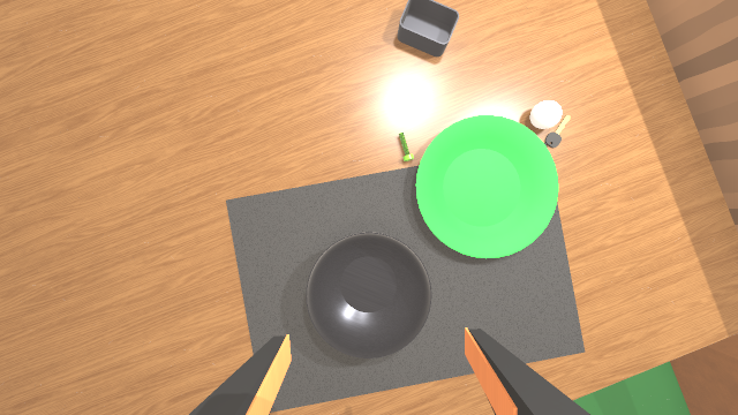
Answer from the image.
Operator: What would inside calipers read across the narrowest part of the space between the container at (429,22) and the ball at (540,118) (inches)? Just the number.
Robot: 6.1
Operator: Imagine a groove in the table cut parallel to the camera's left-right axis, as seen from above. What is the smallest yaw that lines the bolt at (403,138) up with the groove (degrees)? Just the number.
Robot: 73
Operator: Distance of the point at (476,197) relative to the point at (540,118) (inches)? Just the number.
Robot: 5.5
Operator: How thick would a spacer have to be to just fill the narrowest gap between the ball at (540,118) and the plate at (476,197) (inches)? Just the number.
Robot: 0.6
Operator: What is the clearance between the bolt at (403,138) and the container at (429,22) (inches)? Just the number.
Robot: 5.0
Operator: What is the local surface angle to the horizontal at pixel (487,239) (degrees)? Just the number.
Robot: 26
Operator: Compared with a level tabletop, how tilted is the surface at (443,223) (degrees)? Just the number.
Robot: 27
